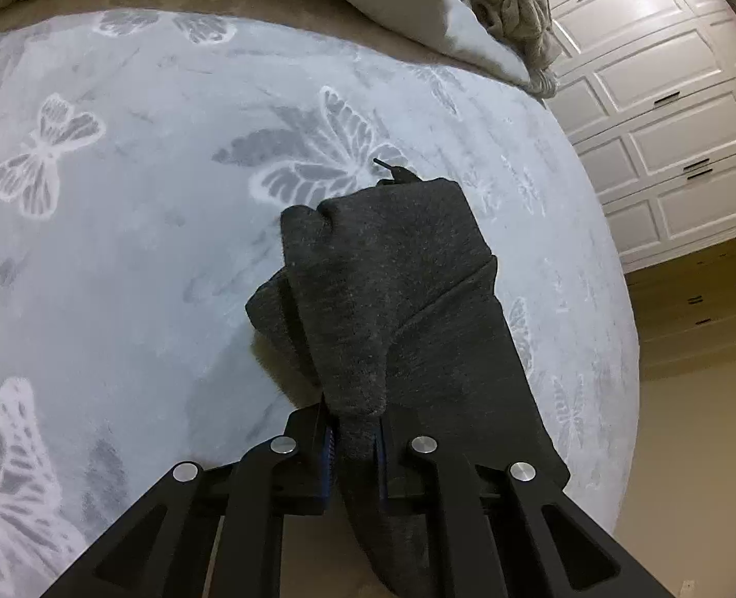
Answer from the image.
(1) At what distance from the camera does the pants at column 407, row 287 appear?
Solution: Approx. 12.7 centimeters.
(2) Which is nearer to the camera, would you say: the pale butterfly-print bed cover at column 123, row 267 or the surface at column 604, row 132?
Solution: The pale butterfly-print bed cover at column 123, row 267.
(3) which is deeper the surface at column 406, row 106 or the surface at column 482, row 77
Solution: The surface at column 482, row 77.
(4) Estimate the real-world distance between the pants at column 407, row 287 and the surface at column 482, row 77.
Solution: Approx. 58.1 centimeters.
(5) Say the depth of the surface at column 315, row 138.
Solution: Approx. 17.4 centimeters.
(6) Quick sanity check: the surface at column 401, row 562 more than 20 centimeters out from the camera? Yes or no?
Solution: No.
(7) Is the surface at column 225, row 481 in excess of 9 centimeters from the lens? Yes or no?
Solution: No.
